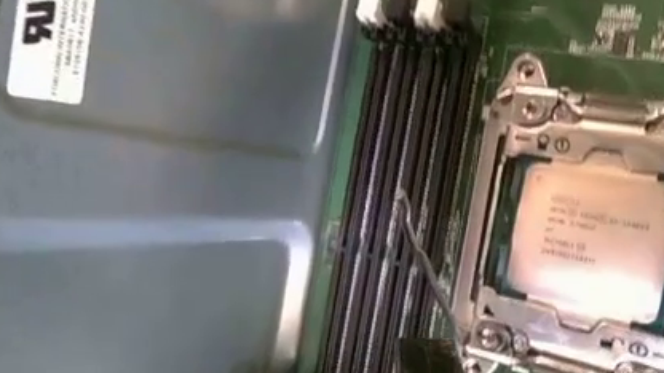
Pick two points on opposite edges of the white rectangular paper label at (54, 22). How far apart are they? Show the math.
Real size ≈ 1.5 cm
Edge pixels: (17, 17), (91, 27)
Size in pixels = √((91 − 17)² + (27 − 17)²) = 75 px
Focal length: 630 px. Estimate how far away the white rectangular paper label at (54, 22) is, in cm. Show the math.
Depth = focal length × real size ÷ size in pixels = 630 × 1.5 ÷ 75 = 12.6 cm
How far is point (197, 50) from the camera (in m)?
0.159
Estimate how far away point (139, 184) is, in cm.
15.0
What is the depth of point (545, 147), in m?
0.181
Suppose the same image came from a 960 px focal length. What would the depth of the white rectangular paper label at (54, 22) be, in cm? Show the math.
Depth = focal length × real size ÷ size in pixels = 960 × 1.5 ÷ 75 = 19.2 cm
